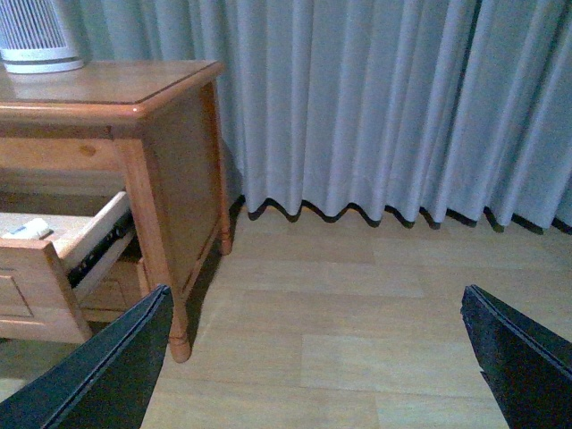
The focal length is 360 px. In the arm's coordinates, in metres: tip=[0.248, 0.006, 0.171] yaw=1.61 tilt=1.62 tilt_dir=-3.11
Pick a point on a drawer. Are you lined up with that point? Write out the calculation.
Drawer: at (48, 274)
Where the gripper would land if it went straight down: below the picture
Error right in the picture ≈ -0.248 m
Error up in the picture ≈ 0.208 m
Picture right, in the arm's axes = (cos(yaw), sin(yaw)) = (cos(1.61), sin(1.61)) = (-0.039, 0.999)
Picture up, in the arm's axes = (-sin(yaw), cos(yaw)) = (-0.999, -0.039)
Move = error right * picture right + error up * picture up = -0.248 * (-0.039, 0.999) + 0.208 * (-0.999, -0.039) = (-0.198, -0.256) m
Goal = tip + move = (0.248, 0.006) + (-0.198, -0.256) = (0.050, -0.250) m
Length of the move = sqrt((-0.198)^2 + (-0.256)^2) = 0.324 m
Lined up (within 0.02 m)? 0.324 >= 0.02, so no
